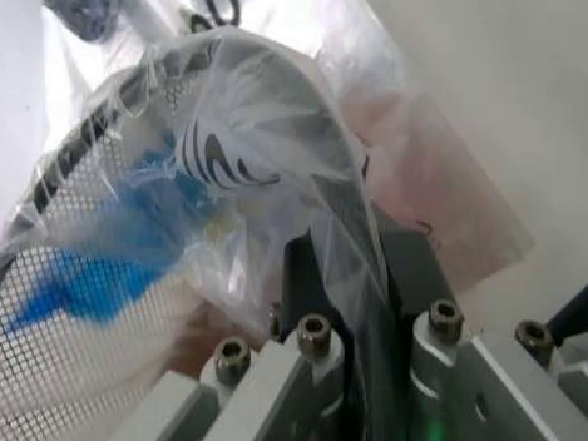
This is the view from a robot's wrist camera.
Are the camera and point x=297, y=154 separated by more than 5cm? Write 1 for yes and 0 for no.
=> 1
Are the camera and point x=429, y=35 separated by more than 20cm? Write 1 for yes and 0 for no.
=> 1
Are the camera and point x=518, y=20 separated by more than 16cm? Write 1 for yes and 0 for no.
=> 1
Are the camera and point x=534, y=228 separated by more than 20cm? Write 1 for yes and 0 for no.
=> 1
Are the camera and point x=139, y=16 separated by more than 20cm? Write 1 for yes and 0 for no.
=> 1
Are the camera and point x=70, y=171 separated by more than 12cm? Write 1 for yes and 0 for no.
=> 1
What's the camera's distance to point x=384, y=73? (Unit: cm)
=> I'd say 25.9cm.
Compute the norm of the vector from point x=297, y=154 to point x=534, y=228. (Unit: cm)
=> I get 36.3cm.
